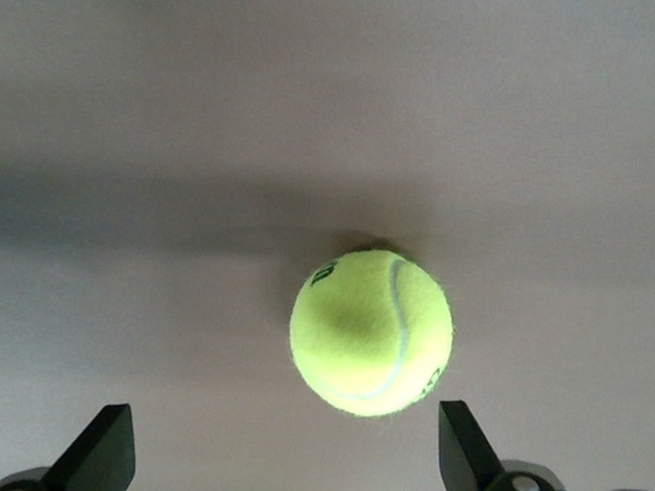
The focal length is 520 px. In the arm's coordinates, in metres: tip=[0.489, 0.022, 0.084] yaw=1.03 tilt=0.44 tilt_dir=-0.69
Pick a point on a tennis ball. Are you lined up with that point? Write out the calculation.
Tennis ball: at (371, 332)
Going straight down, the gripper lands at: (299, 316)
Offset right in the image ≈ 0.027 m
Offset up in the image ≈ 0.005 m, ignoring height (the point only appears below the landing spot because of the viewpoint)
Image right, in the arm's axes = (cos(yaw), sin(yaw)) = (cos(1.03), sin(1.03)) = (0.515, 0.857)
Image up, in the arm's axes = (-sin(yaw), cos(yaw)) = (-0.857, 0.515)
Move = offset right · image right + offset up · image up = 0.027 · (0.515, 0.857) + 0.005 · (-0.857, 0.515) = (0.010, 0.026) m
Goal = tip + move = (0.489, 0.022) + (0.010, 0.026) = (0.499, 0.048) m
Length of the move = √(0.010² + 0.026²) = 0.028 m
Lined up (within 0.02 m)? 0.028 ≥ 0.02, so no
